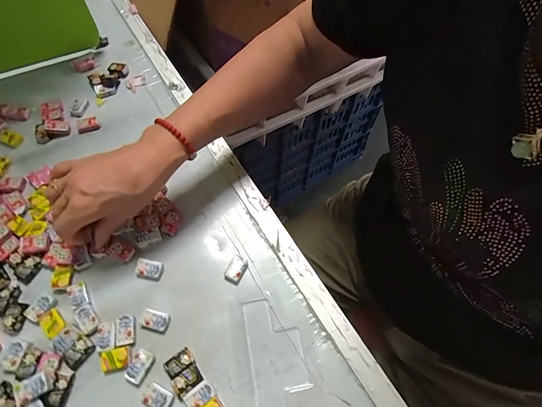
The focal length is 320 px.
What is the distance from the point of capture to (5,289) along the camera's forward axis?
32.4 cm

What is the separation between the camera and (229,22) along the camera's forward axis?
543 mm

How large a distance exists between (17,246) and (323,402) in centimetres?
35.4

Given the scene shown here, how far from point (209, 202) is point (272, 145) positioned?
0.47 m

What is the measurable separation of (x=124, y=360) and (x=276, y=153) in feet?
2.14

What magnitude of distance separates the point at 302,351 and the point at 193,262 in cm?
14.4

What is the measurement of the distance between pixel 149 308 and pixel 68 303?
0.08 metres

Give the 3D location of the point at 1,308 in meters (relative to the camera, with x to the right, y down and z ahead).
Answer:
(-0.266, 0.103, 0.317)

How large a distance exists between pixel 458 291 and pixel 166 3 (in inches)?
33.98

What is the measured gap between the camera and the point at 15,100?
489 mm

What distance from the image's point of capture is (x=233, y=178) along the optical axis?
403 millimetres

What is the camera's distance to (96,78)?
47.3 cm

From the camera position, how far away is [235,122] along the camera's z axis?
34.0 cm

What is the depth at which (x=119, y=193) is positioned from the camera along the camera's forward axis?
28.8cm

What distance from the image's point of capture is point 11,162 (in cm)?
40.4

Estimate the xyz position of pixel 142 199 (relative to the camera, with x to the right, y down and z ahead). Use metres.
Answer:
(-0.122, -0.004, 0.307)

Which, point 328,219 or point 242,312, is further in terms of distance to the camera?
point 328,219

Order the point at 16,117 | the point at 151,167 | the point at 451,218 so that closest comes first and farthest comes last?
the point at 451,218, the point at 151,167, the point at 16,117

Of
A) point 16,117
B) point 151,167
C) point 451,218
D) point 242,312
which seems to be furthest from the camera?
point 16,117

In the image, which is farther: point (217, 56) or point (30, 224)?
point (217, 56)

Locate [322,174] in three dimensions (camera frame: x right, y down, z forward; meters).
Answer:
(0.186, -0.105, 1.173)

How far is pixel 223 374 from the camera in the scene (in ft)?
0.98

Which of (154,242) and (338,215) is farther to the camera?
(338,215)
